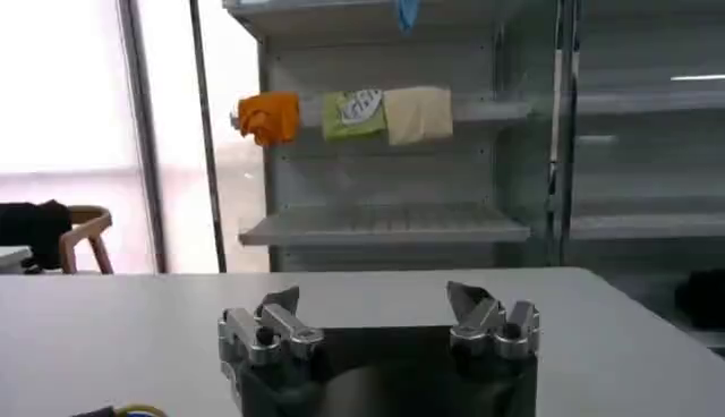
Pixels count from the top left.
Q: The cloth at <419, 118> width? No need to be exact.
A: The cloth at <419, 118>: about 18 centimeters.
